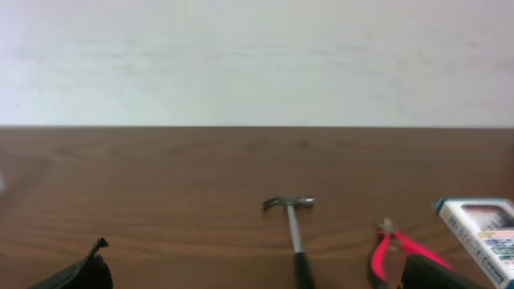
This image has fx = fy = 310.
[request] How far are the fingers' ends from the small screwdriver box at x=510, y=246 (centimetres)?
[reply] 33.8
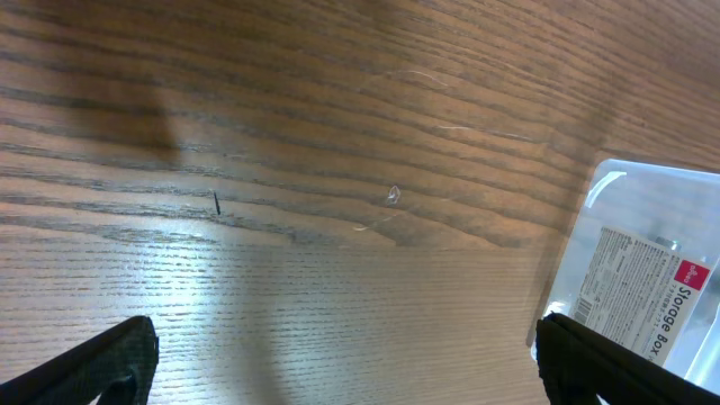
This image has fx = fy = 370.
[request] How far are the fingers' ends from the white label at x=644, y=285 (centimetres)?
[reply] 19.3
